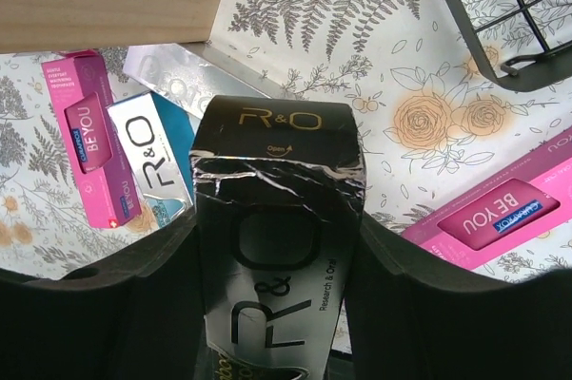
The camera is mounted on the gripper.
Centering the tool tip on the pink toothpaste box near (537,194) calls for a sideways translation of 17 centimeters right.
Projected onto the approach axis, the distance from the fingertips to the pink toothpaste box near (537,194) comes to 6 centimeters.
